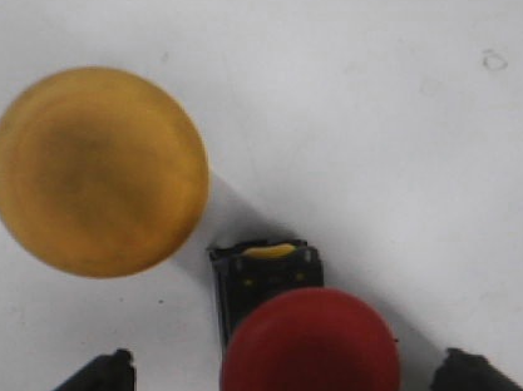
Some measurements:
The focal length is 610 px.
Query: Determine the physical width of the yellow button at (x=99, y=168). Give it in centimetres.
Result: To fit around the yellow button at (x=99, y=168), the fingers should spread 3.8 centimetres.
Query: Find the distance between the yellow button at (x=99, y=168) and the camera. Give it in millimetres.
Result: The range from the camera to the yellow button at (x=99, y=168) is 110 millimetres.
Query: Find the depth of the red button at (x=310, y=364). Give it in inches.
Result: From where the picture was taken, the red button at (x=310, y=364) is about 5.0 inches away.
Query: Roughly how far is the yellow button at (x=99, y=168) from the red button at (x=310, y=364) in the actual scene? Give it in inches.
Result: The straight-line distance between the yellow button at (x=99, y=168) and the red button at (x=310, y=364) is 2.2 inches.
